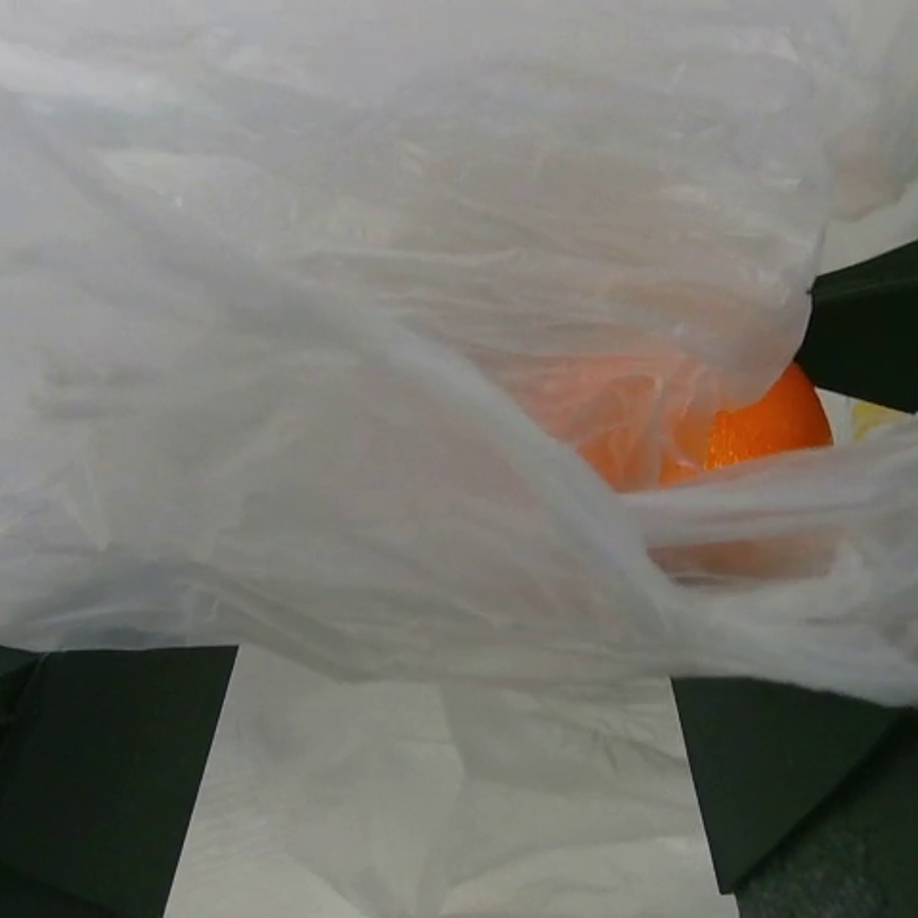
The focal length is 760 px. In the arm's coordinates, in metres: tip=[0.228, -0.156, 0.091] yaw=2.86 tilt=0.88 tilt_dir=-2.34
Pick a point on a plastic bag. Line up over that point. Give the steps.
Plastic bag: at (282, 276)
Going straight down, the gripper lands at: (329, 494)
Error right in the image ≈ -0.015 m
Error up in the image ≈ 0.060 m
Image right, in the arm's axes = (cos(yaw), sin(yaw)) = (cos(2.86), sin(2.86)) = (-0.961, 0.278)
Image up, in the arm's axes = (-sin(yaw), cos(yaw)) = (-0.278, -0.961)
Move = error right × image right + error up × image up = -0.015 × (-0.961, 0.278) + 0.060 × (-0.278, -0.961) = (-0.002, -0.062) m
New position = tip + move = (0.228, -0.156) + (-0.002, -0.062) = (0.226, -0.218) m
Length of the move = √((-0.002)² + (-0.062)²) = 0.062 m
Lined up before moving (within 0.02 m)? 0.062 ≥ 0.02, so no
